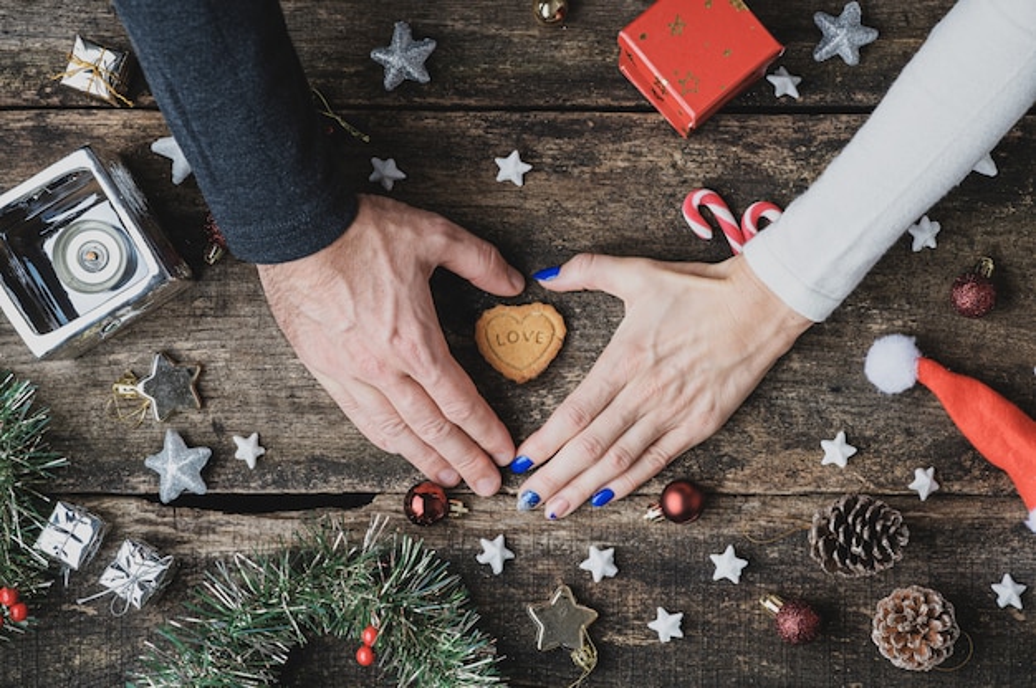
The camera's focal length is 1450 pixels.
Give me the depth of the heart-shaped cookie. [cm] 84.2 centimeters
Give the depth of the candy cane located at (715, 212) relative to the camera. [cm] 83.7 centimeters
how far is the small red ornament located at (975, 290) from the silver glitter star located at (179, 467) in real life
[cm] 47.0 centimeters
